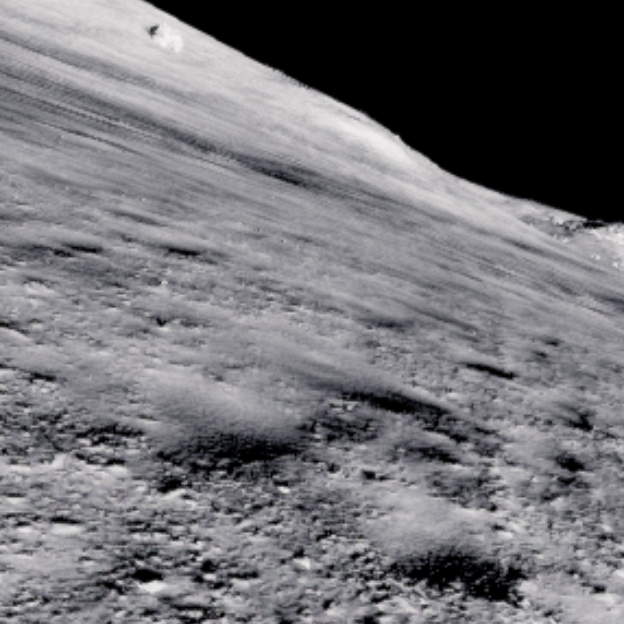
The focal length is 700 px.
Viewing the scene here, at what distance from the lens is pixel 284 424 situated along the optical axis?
3852 mm

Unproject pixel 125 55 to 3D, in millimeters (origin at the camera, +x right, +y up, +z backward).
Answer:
(-16229, 22688, -62422)

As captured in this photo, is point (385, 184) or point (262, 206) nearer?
point (262, 206)

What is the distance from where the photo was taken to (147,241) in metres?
6.90

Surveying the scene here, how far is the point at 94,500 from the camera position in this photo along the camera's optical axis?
103 inches

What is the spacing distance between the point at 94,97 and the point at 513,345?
22.6 meters

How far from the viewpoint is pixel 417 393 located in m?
5.27

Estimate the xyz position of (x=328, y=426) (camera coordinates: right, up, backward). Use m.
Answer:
(0.11, -0.65, -4.03)

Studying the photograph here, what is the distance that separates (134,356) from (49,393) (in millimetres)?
788

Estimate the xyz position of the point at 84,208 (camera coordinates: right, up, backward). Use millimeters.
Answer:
(-2288, 1063, -7283)

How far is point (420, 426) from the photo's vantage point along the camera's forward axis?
4.59 meters

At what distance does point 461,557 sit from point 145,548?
144 cm

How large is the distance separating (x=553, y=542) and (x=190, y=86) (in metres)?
63.3

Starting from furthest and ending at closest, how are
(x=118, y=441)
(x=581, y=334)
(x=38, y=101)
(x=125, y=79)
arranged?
(x=125, y=79) → (x=38, y=101) → (x=581, y=334) → (x=118, y=441)

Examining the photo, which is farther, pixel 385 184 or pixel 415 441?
pixel 385 184

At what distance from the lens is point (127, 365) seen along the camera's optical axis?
12.7ft

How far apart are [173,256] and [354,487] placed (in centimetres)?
385

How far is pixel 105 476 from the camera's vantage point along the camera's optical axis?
9.12ft

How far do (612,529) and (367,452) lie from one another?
1.57 meters

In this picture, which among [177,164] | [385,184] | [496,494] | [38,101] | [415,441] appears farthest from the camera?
[385,184]

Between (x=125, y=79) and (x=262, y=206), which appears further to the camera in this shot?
(x=125, y=79)

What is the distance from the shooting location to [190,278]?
20.1ft

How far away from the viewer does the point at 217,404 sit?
3787 millimetres
